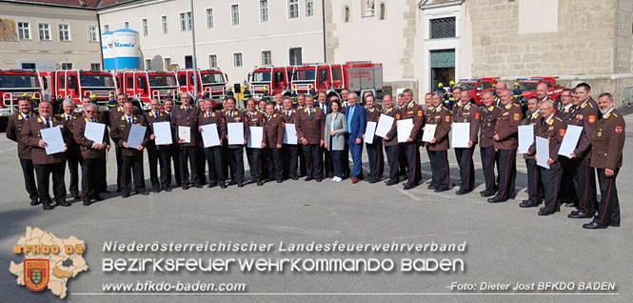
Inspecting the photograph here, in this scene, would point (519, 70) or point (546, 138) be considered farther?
point (519, 70)

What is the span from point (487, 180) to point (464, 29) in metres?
23.9

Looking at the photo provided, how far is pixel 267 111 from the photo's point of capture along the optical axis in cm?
1064

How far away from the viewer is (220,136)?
10227 millimetres

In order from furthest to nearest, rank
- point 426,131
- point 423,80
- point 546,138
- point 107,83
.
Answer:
point 423,80 → point 107,83 → point 426,131 → point 546,138

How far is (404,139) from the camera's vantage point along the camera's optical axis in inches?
384

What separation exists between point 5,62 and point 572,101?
159 ft

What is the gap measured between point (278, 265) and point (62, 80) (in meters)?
24.4

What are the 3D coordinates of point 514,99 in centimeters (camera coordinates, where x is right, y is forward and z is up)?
(318, 869, 83)

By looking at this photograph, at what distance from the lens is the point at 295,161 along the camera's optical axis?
10.9 m

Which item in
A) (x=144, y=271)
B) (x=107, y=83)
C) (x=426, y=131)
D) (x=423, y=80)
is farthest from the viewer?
(x=423, y=80)

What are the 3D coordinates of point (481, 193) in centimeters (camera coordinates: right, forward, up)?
(275, 905, -71)

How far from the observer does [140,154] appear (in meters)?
9.72

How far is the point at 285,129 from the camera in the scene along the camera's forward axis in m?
10.7

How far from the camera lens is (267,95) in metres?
26.0

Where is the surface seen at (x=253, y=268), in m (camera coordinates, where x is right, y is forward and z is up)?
(-0.68, 5.83, -1.26)

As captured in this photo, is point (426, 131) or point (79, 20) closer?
point (426, 131)

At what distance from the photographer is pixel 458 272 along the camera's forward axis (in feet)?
18.2

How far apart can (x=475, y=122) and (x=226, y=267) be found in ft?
16.6

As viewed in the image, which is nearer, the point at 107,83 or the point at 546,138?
the point at 546,138

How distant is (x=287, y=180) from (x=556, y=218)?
5170 millimetres

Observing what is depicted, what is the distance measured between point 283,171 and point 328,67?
59.2 feet

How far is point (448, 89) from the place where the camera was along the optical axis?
88.7 ft
